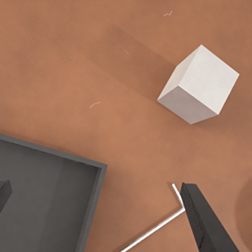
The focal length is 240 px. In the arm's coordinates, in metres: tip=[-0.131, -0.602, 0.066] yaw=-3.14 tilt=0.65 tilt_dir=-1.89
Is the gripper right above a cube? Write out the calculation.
Cube: at (198, 86)
Going straight down, the gripper lands at: (83, 181)
Error right in the image ≈ 0.080 m
Error up in the image ≈ 0.072 m
Image right, in the arm's axes = (cos(yaw), sin(yaw)) = (cos(-3.14), sin(-3.14)) = (-1.000, -0.002)
Image up, in the arm's axes = (-sin(yaw), cos(yaw)) = (0.002, -1.000)
Move = error right * image right + error up * image up = 0.080 * (-1.000, -0.002) + 0.072 * (0.002, -1.000) = (-0.080, -0.072) m
Target = tip + move = (-0.131, -0.602) + (-0.080, -0.072) = (-0.211, -0.674) m
Length of the move = sqrt((-0.080)^2 + (-0.072)^2) = 0.108 m
Lined up (within 0.02 m)? 0.108 >= 0.02, so no
